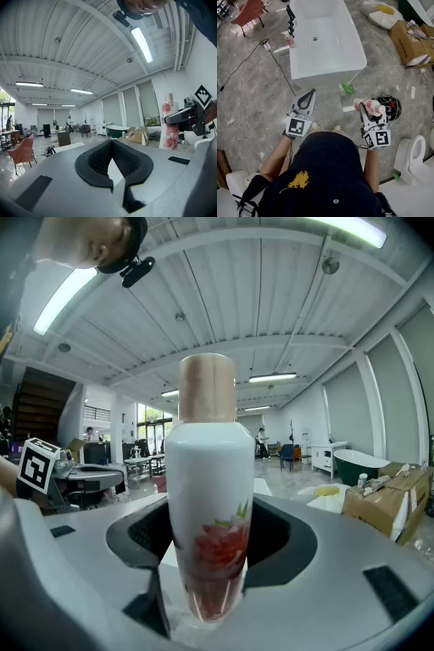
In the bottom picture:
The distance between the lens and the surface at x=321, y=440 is 131 in.
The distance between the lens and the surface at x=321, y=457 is 111 in.
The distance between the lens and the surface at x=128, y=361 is 80 in.
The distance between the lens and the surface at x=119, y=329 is 49 in.
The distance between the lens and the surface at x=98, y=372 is 79 in.
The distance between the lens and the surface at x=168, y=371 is 106 in.
